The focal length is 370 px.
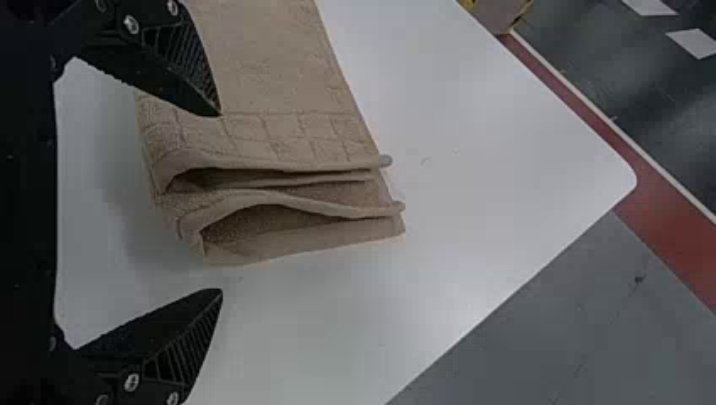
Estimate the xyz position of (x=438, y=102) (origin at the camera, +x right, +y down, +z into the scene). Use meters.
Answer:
(0.085, -0.113, 0.418)

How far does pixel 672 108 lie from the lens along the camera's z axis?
3284mm

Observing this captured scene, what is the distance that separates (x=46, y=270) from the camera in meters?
0.097

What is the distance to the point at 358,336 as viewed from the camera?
0.759 feet

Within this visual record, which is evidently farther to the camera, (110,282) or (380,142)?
(380,142)

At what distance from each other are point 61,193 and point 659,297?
219.2cm

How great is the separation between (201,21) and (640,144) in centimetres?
310.6

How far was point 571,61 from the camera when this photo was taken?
3068 millimetres

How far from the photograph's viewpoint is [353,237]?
27.0 centimetres

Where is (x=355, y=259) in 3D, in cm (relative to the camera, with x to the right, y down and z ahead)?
(-0.6, 4.2, 26.2)

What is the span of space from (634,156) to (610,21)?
2.855 meters

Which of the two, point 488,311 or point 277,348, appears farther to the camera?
point 488,311

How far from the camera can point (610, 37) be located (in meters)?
3.916

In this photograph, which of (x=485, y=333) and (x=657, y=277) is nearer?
(x=485, y=333)

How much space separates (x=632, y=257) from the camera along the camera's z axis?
1801 mm

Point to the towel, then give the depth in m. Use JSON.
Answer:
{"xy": [262, 127], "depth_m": 0.280}

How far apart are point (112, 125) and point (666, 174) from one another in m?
3.132

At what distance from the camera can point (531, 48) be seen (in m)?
2.918
